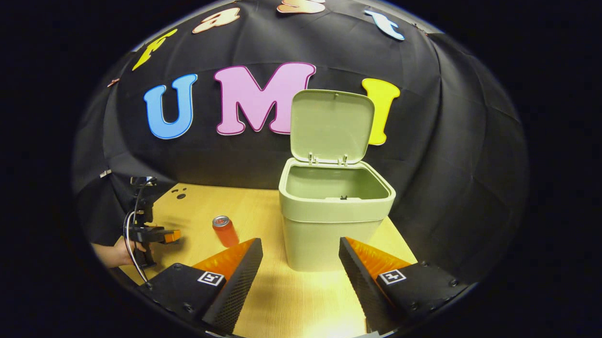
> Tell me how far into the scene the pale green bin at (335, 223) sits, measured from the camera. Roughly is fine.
approx. 23 cm
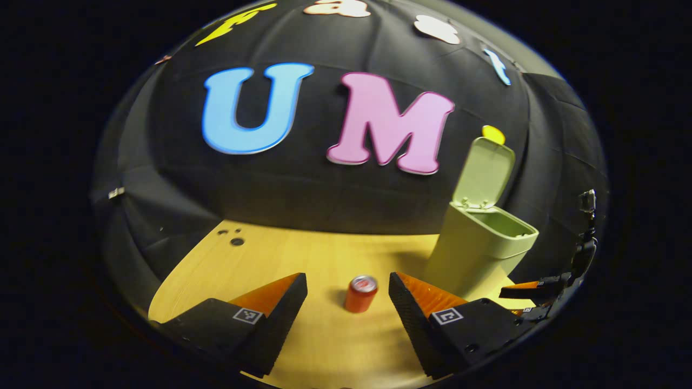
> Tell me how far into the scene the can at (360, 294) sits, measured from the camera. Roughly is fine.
approx. 29 cm
